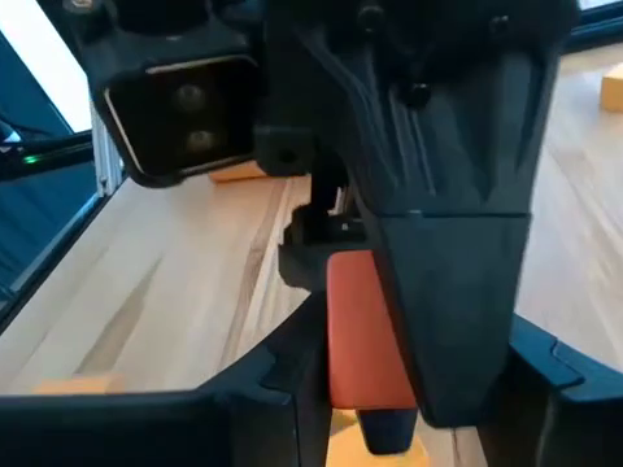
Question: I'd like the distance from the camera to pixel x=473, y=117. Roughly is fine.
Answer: Approx. 75 mm

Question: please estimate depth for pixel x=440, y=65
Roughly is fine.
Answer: Approx. 75 mm

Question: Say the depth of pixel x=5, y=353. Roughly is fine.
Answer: Approx. 362 mm

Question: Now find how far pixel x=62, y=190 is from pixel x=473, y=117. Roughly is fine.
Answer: Approx. 2432 mm

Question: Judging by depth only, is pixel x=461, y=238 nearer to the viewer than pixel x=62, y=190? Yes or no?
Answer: Yes

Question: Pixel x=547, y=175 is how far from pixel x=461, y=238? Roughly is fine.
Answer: Approx. 292 mm

